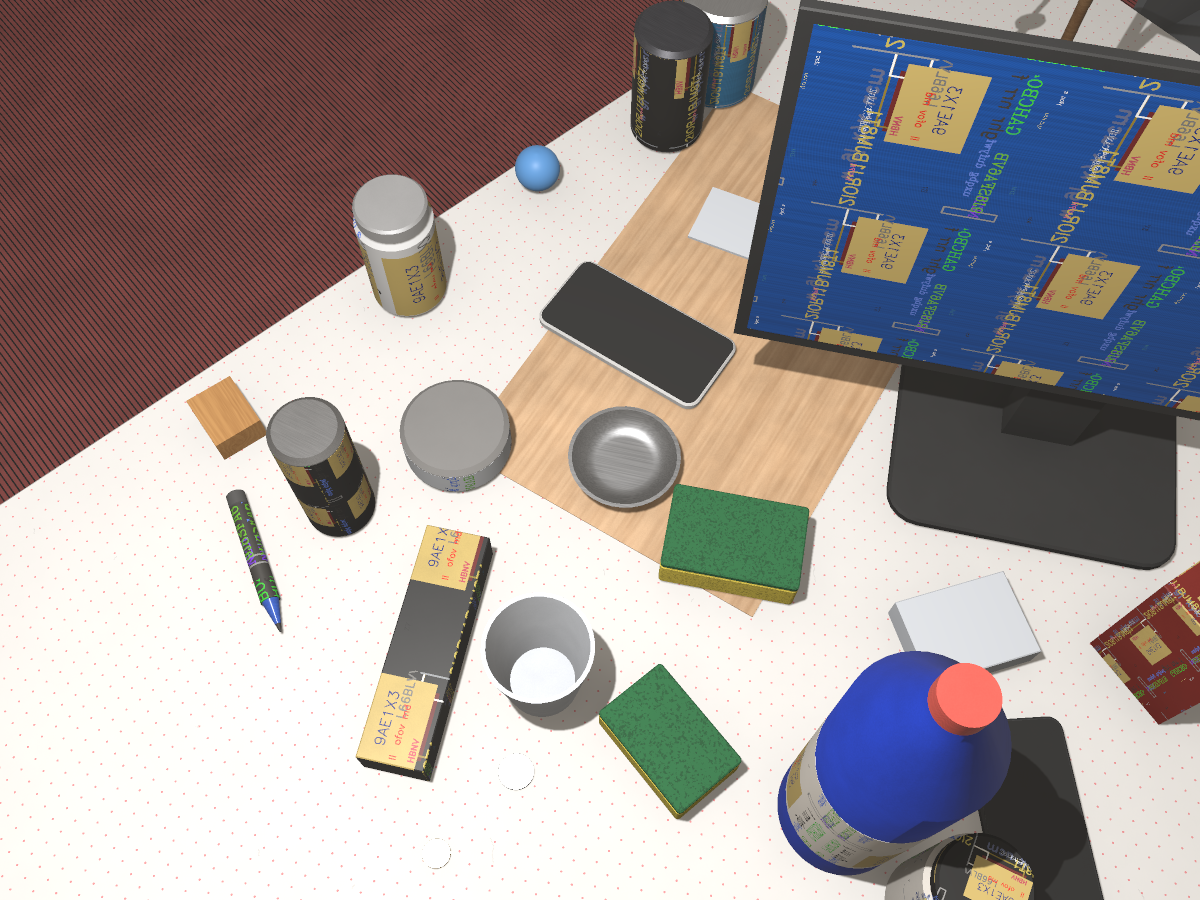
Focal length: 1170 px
<question>In this picture, how far from the camera is the sponge at (x=669, y=741)? Roughly is fine.</question>
<answer>0.80 meters</answer>
<question>What's the camera's distance to the surface at (x=531, y=156)? Roughly is fine.</question>
<answer>1.02 meters</answer>
<question>Which of these two is further from the camera: the phone at (x=638, y=334), the surface at (x=777, y=805)?</question>
<answer>the phone at (x=638, y=334)</answer>
<question>distance camera the jar at (x=399, y=244)
Roughly is fine.</question>
<answer>0.90 meters</answer>
<question>depth from camera for the surface at (x=31, y=617)
Roughly is fine.</question>
<answer>0.87 meters</answer>
<question>What distance separates the jar at (x=399, y=244) from the phone at (x=638, y=334)? Roughly is fine.</question>
<answer>0.21 meters</answer>
